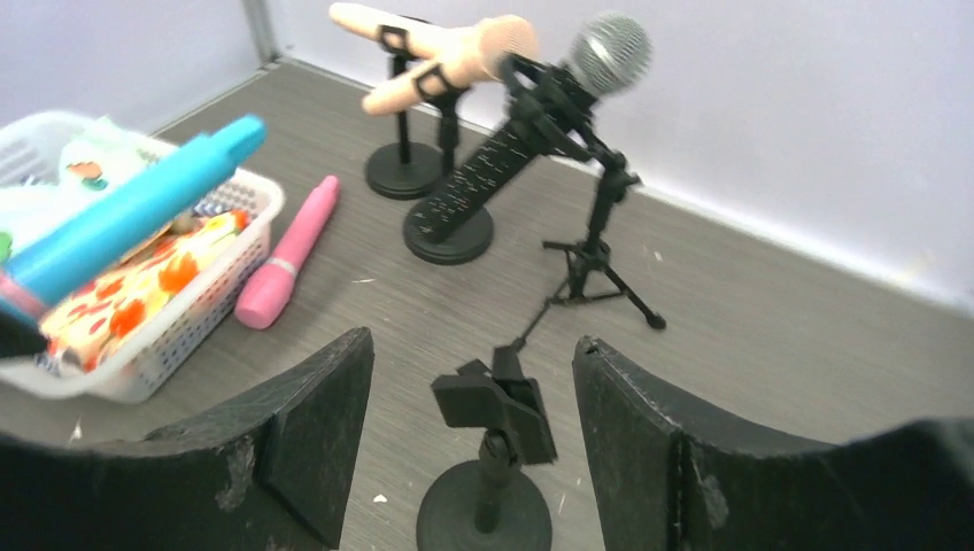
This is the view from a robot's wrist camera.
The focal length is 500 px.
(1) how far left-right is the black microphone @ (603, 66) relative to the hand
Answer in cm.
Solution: right 8.3
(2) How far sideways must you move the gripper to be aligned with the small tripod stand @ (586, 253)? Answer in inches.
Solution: right 4.2
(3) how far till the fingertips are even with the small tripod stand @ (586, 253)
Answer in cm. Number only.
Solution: 24.8
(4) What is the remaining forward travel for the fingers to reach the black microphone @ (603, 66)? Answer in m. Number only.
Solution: 0.228
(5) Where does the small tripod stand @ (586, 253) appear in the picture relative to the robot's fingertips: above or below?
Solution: above
